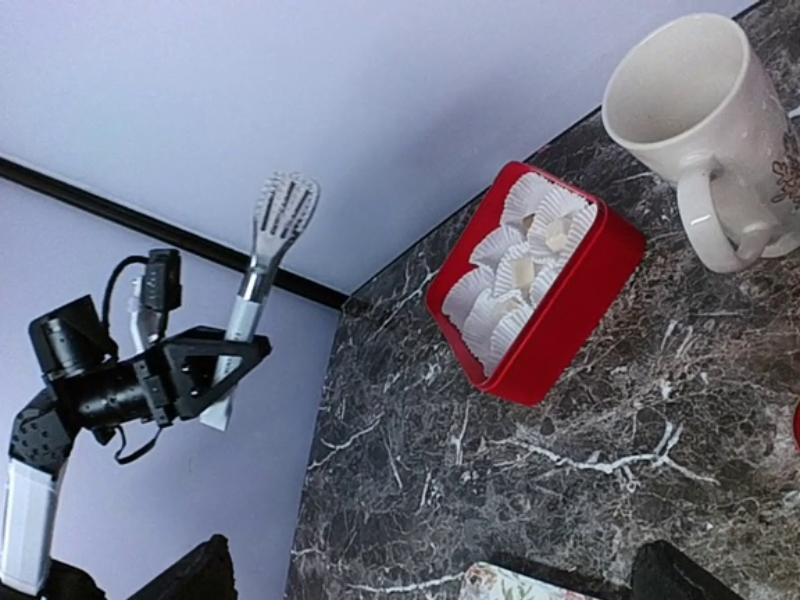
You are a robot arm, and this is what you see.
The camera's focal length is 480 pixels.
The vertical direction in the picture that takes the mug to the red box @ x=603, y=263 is down.
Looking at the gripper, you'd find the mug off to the right in this shot.
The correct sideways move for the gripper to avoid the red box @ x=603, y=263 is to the left.
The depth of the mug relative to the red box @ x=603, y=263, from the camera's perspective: closer.
